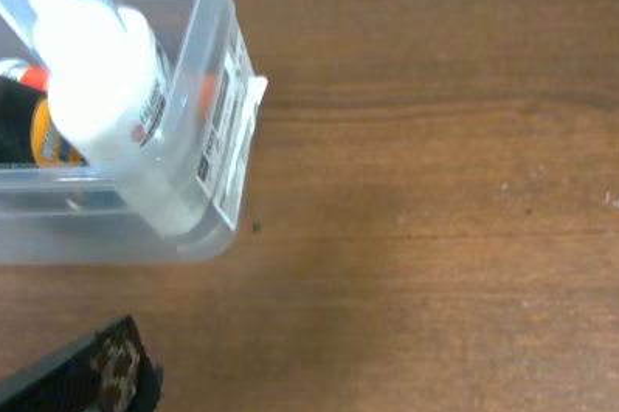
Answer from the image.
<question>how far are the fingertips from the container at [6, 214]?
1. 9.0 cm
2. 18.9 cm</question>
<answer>2</answer>
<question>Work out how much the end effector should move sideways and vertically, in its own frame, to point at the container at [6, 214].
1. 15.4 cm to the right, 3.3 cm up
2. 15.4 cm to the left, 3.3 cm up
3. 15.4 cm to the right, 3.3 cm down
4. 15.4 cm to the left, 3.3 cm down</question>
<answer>4</answer>
